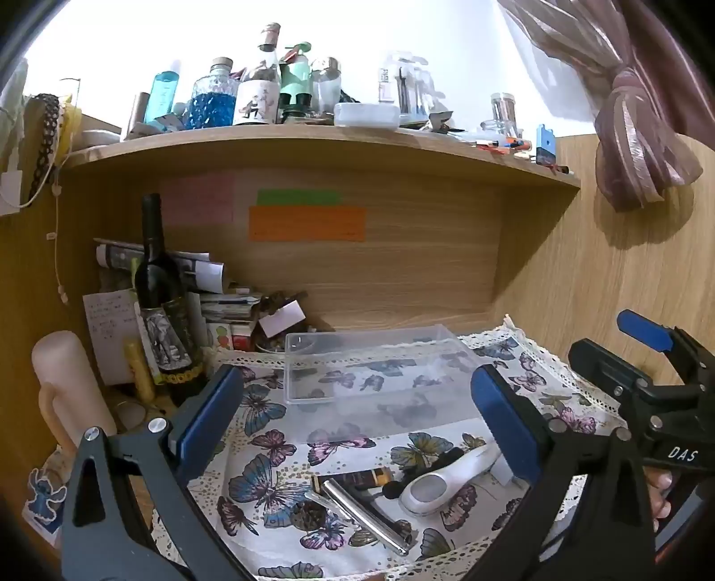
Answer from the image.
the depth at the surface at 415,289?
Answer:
Around 0.549 m
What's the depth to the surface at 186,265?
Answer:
Around 0.319 m
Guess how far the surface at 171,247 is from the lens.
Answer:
Around 0.414 m
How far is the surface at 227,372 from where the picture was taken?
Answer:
Around 0.093 m
